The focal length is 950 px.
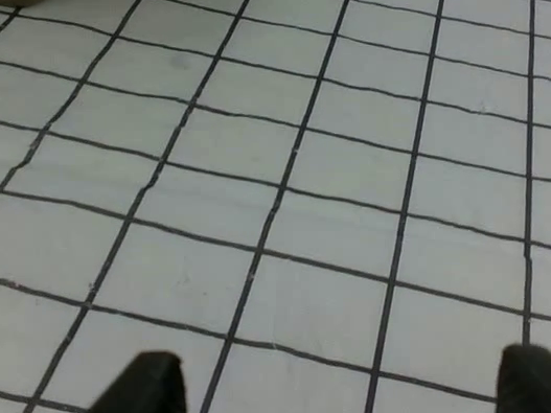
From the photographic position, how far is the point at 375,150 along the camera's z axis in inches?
15.45

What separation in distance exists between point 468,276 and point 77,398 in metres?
0.142

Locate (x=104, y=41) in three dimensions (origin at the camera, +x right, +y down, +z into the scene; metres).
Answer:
(-0.078, -0.076, 0.434)

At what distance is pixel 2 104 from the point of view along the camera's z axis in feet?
1.284

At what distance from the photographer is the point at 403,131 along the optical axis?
15.94 inches

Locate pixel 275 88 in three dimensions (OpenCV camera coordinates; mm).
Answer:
(0, -53, 419)

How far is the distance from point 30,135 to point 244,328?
0.127 metres

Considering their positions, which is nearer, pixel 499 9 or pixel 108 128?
pixel 108 128

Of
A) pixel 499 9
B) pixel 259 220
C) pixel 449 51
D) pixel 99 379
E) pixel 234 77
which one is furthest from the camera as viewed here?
pixel 499 9

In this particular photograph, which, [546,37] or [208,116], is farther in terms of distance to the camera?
[546,37]

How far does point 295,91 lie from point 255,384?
16.4cm

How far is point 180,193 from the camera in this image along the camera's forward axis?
359mm

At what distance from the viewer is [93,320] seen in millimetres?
309

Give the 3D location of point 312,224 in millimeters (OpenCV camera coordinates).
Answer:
(14, 7, 354)

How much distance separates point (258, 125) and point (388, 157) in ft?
0.183

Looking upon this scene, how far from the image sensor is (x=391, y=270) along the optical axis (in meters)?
0.339

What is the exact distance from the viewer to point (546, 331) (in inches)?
12.73

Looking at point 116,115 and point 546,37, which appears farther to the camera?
point 546,37

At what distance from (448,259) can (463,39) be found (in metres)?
0.163

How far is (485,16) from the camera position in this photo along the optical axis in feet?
1.600

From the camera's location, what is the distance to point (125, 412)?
0.326 feet

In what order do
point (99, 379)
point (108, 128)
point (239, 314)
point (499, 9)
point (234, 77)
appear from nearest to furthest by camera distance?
point (99, 379)
point (239, 314)
point (108, 128)
point (234, 77)
point (499, 9)
